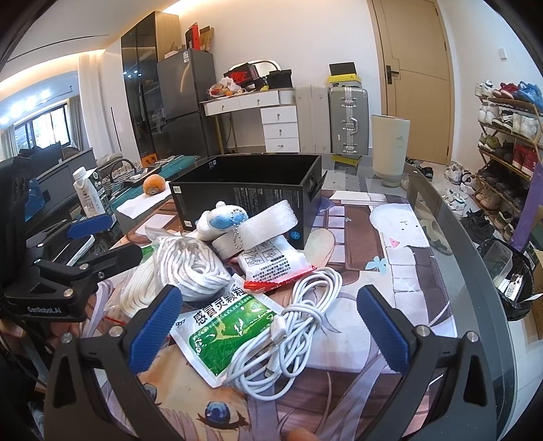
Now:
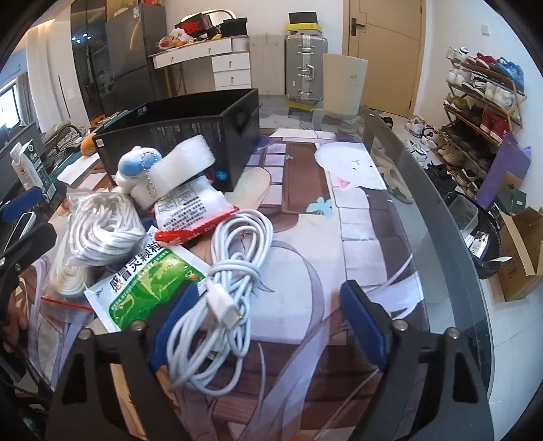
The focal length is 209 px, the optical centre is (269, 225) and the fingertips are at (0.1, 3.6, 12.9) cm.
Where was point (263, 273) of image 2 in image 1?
[331, 317]
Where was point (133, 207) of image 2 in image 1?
[214, 254]
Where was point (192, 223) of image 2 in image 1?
[278, 276]
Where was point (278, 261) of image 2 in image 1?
[344, 309]
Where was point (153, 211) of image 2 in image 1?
[235, 261]
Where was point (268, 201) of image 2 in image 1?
[334, 259]
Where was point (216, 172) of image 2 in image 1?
[291, 232]
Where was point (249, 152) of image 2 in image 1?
[314, 214]
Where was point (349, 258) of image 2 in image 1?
[399, 306]
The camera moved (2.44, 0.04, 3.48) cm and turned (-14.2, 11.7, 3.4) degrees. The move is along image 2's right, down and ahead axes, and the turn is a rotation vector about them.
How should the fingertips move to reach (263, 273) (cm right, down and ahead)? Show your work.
Same point in image 1: (331, 317)
Lens distortion: too large to triangulate
Estimated depth ≈ 13.4 cm
Right of the camera = (x - centre x) · depth / focal length = (263 - 269) · 13.4 / 209 = -0.4 cm
Down from the camera = (y - centre y) · depth / focal length = (273 - 225) · 13.4 / 209 = 3.1 cm
Offset = (right, down, depth) - fingertips = (-0.4, 3.1, 13.4) - (0.1, 3.6, 12.9) = (-0.5, -0.5, 0.5) cm
Between the fingers? maybe
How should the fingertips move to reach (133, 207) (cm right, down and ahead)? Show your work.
Same point in image 1: (214, 254)
Lens distortion: too large to triangulate
Estimated depth ≈ 15.1 cm
Right of the camera ≈ -11.7 cm
Down from the camera ≈ -1.5 cm
Offset = (right, down, depth) - fingertips = (-11.7, -1.5, 15.1) - (0.1, 3.6, 12.9) = (-11.8, -5.1, 2.2) cm
Between the fingers? no
